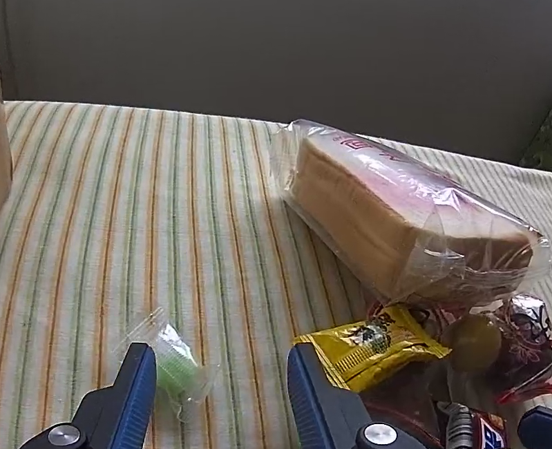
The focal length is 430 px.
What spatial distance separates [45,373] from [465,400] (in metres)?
0.159

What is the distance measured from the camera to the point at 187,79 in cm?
62.3

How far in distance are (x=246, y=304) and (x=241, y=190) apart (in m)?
0.070

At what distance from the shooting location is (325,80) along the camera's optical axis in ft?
2.195

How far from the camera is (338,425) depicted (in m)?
0.083

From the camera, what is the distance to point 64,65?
558 millimetres

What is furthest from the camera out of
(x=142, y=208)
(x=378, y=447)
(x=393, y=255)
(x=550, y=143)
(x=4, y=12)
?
(x=550, y=143)

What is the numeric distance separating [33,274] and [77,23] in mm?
519

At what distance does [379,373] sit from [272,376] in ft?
0.148

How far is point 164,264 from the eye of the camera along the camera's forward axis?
0.568ft

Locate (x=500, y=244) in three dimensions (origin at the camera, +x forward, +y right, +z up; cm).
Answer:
(15.2, 8.9, -0.7)

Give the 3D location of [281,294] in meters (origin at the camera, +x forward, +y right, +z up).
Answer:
(0.179, 0.003, -0.030)

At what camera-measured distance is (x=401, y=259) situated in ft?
0.460

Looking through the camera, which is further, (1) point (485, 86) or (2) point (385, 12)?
(1) point (485, 86)

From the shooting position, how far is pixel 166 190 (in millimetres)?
204

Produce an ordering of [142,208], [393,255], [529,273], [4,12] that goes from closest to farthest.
[393,255]
[529,273]
[142,208]
[4,12]

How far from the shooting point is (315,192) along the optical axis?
19.0 cm

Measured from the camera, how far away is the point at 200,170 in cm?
22.1

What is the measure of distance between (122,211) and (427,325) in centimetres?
14.0

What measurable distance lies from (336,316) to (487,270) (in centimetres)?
6.7

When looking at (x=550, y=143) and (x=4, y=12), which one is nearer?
(x=4, y=12)

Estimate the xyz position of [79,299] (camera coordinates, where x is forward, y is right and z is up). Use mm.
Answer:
(149, -75, -29)

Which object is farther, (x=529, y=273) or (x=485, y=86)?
(x=485, y=86)
